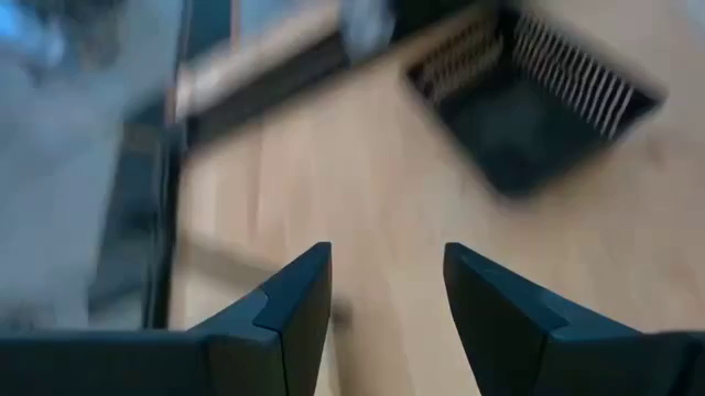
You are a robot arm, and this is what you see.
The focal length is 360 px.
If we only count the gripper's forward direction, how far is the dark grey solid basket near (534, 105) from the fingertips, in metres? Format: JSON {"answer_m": 0.208}
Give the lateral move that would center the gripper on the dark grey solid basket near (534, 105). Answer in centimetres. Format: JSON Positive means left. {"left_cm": -13.8}
